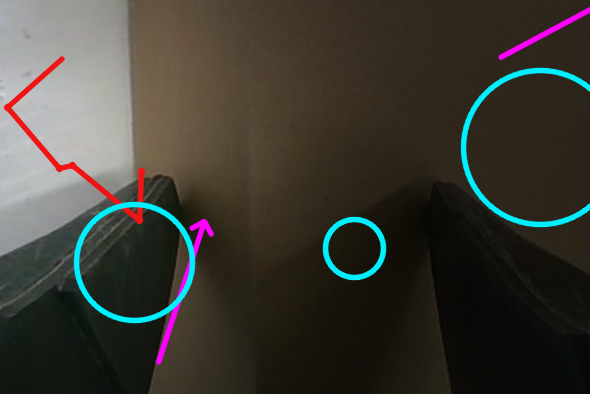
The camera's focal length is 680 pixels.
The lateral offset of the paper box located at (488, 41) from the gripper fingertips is 4.3 cm to the right.
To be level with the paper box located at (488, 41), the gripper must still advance 3.2 cm.
